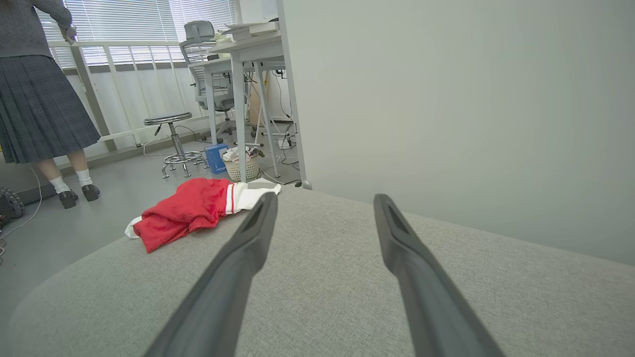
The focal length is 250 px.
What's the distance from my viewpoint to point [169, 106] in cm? Roughly 294 cm.
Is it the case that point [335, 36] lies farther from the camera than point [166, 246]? yep
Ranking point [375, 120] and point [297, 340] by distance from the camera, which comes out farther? Point [375, 120] sits farther back.
